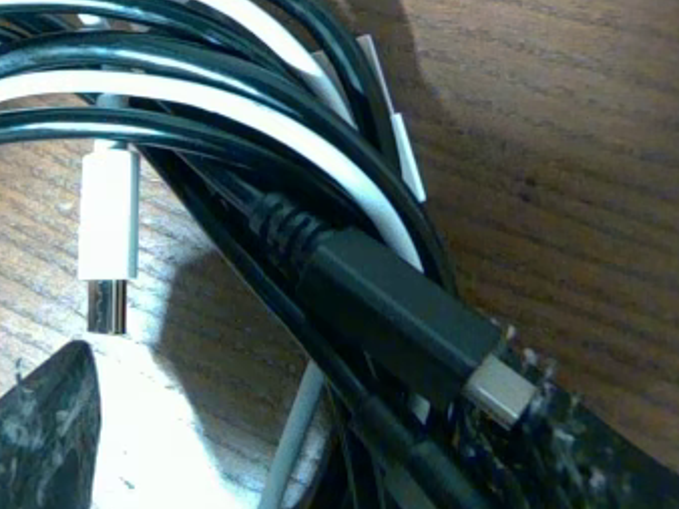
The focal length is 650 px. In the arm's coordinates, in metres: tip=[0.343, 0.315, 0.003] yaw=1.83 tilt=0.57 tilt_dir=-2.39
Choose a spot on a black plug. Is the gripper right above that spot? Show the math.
Black plug: pixel (398, 306)
Going straight down, the gripper lands at: (277, 395)
Gap right in the image ≈ 0.022 m
Gap up in the image ≈ 0.019 m
Image right, in the arm's axes = (cos(yaw), sin(yaw)) = (cos(1.83), sin(1.83)) = (-0.256, 0.967)
Image up, in the arm's axes = (-sin(yaw), cos(yaw)) = (-0.967, -0.256)
Move = gap right × image right + gap up × image up = 0.022 × (-0.256, 0.967) + 0.019 × (-0.967, -0.256) = (-0.024, 0.016) m
Goal = tip + move = (0.343, 0.315) + (-0.024, 0.016) = (0.319, 0.331) m
Length of the move = √((-0.024)² + 0.016²) = 0.029 m
Lined up (within 0.02 m)? 0.029 ≥ 0.02, so no
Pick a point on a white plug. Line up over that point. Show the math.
White plug: pixel (107, 224)
Going straight down, the gripper lands at: (277, 395)
Gap right in the image ≈ -0.018 m
Gap up in the image ≈ 0.027 m
Image right, in the arm's axes = (cos(yaw), sin(yaw)) = (cos(1.83), sin(1.83)) = (-0.256, 0.967)
Image up, in the arm's axes = (-sin(yaw), cos(yaw)) = (-0.967, -0.256)
Move = gap right × image right + gap up × image up = -0.018 × (-0.256, 0.967) + 0.027 × (-0.967, -0.256) = (-0.022, -0.024) m
Goal = tip + move = (0.343, 0.315) + (-0.022, -0.024) = (0.321, 0.291) m
Length of the move = √((-0.022)² + (-0.024)²) = 0.033 m
Lined up to begin with (within 0.02 m)? 0.033 ≥ 0.02, so no
